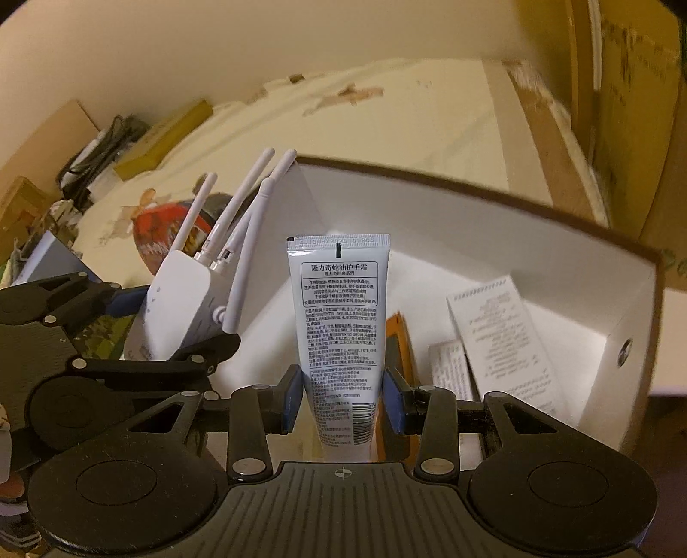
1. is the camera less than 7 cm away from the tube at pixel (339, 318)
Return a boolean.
false
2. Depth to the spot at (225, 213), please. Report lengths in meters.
0.201 m
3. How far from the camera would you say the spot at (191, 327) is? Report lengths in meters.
0.167 m
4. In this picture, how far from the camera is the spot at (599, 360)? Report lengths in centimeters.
20.8 cm
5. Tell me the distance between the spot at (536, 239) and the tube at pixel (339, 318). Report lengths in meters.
0.165 m
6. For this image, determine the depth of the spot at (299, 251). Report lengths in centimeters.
12.4 cm
